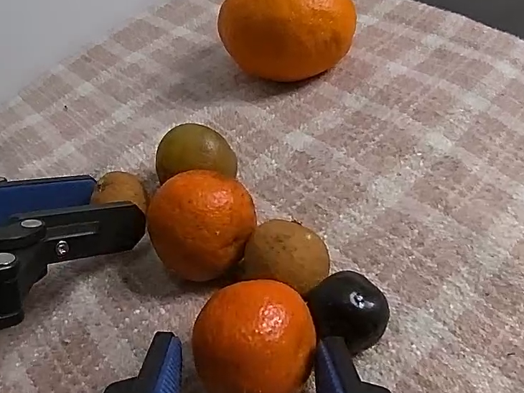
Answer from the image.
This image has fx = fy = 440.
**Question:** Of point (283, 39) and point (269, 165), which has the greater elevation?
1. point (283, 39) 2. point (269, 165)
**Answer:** 1. point (283, 39)

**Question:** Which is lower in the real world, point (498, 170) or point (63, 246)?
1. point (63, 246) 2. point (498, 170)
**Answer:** 2. point (498, 170)

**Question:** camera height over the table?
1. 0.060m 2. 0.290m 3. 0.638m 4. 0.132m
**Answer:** 4. 0.132m

